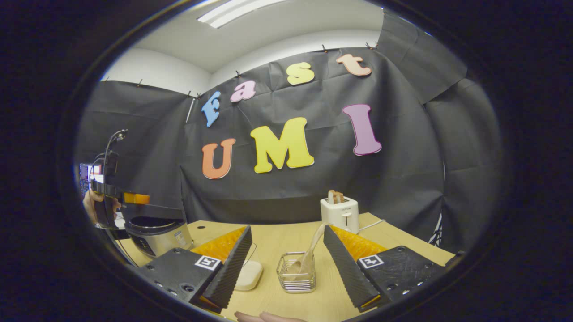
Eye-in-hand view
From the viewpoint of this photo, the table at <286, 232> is 64.9 cm away.
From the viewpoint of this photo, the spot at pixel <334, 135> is 69.6 cm away.
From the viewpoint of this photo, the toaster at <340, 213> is 47.1 cm away.
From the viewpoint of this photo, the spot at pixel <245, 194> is 87.6 cm away.
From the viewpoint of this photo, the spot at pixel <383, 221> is 52.4 cm away.
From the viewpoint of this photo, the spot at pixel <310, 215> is 75.5 cm away.
